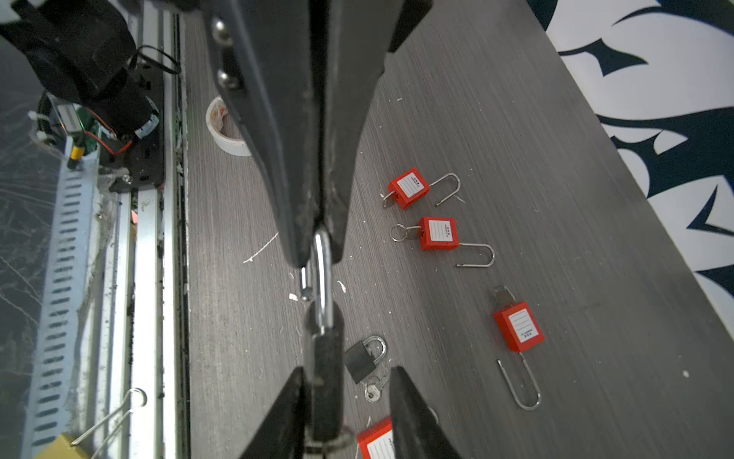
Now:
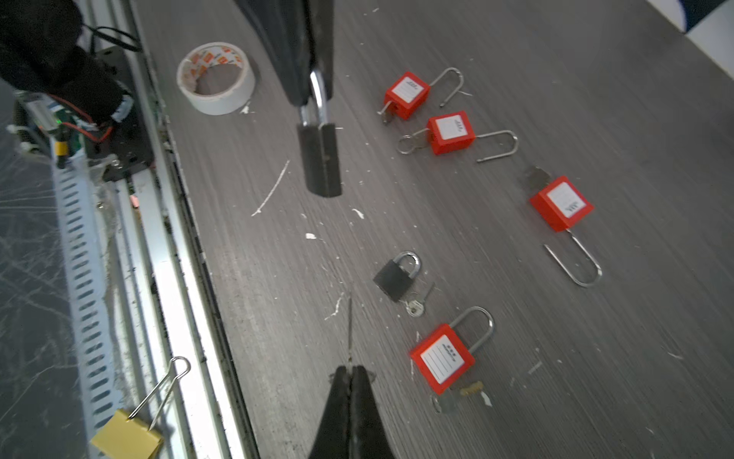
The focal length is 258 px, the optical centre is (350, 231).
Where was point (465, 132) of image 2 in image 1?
[451, 238]
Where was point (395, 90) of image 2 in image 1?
[399, 182]
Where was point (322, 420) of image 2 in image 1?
on the gripper
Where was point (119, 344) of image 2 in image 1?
[81, 362]
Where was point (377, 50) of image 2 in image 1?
[392, 137]
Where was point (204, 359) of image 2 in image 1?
[162, 395]
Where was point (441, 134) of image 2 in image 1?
[430, 234]
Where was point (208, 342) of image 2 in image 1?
[170, 379]
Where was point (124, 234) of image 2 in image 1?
[115, 249]
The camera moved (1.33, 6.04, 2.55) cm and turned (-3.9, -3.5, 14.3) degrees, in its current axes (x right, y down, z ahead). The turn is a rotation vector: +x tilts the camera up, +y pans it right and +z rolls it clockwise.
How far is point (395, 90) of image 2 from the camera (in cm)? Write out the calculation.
In image 1: (399, 182)
Lens distortion: small, but non-square pixels can throw off triangulation
Depth ≈ 32.2 cm
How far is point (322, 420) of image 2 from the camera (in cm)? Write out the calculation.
In image 1: it moves with the camera, so can't triangulate
Depth ≈ 7.5 cm
